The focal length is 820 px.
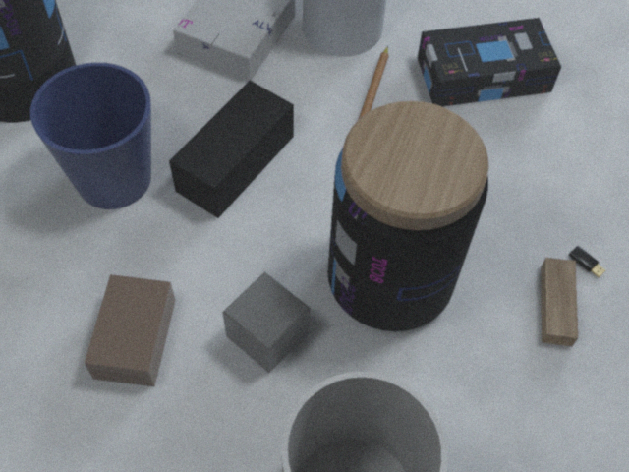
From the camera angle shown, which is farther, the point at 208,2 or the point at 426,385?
the point at 208,2

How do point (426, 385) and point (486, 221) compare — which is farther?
point (486, 221)

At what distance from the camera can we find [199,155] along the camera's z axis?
57.3 centimetres

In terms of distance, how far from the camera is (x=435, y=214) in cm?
43.1

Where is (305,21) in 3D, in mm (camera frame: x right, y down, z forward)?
(-8, -175, 672)

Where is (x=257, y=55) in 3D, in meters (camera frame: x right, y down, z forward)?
(-0.045, -0.143, 0.653)

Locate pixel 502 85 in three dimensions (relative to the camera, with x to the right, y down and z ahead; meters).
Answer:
(0.146, -0.117, 0.640)

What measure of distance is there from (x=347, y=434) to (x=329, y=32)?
1.061 ft

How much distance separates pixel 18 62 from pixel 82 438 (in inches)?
10.54

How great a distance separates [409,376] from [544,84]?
0.881 ft

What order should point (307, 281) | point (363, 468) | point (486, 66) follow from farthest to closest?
point (486, 66)
point (307, 281)
point (363, 468)

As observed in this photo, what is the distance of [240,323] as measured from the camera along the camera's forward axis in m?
0.51

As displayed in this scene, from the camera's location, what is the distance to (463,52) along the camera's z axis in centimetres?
63.9

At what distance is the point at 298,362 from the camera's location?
0.54m

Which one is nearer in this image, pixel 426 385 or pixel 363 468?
pixel 363 468

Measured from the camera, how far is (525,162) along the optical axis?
24.55 inches

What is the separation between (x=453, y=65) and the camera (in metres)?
0.63

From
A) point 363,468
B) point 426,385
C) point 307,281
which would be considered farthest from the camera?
point 307,281

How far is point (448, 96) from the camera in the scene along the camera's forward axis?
640mm

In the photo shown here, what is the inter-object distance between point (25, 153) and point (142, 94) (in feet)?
0.41

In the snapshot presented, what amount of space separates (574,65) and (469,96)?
0.10 metres

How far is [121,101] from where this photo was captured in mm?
579

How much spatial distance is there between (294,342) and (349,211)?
0.385 feet
